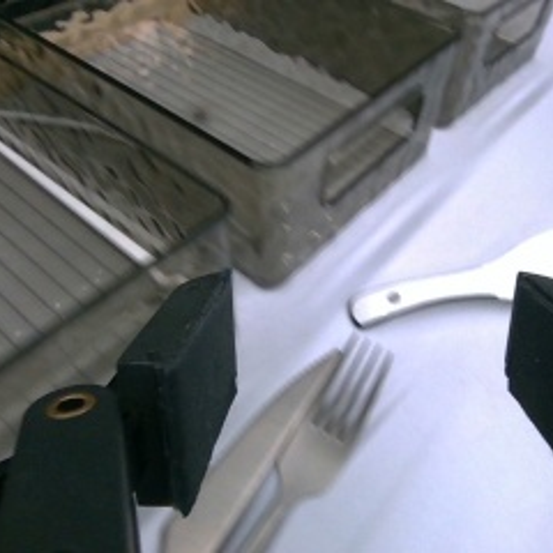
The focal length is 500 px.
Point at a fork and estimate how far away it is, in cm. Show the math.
Pixel: (309, 461)
Edge pixels: (294, 436), (341, 465)
Span in the image = √((341 − 294)² + (465 − 436)²) = 55 px
Actual span ≈ 2.2 cm
Distance from the camera = focal length × actual span ÷ span in the image = 500 × 2.2 ÷ 55 = 20.0 cm
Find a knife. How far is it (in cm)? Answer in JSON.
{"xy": [233, 475], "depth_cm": 18.7}
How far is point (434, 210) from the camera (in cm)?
28.6
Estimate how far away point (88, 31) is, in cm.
35.5
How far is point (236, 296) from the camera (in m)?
0.24
